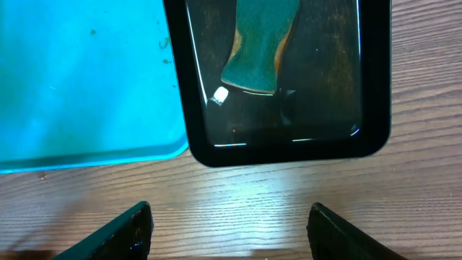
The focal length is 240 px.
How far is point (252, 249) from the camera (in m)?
0.30
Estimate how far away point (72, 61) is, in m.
0.28
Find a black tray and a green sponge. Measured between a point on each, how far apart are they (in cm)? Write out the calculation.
Black tray: at (289, 151), depth ≈ 25.4 cm
Green sponge: at (260, 43), depth ≈ 21.8 cm
Difference across the image ≈ 11.0 cm
Depth difference = 25.4 − 21.8 = 3.6 cm
Total distance = √(difference across the image² + depth difference²) = √(11.0² + 3.6²) = 11.6 cm
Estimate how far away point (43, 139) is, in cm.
31.5
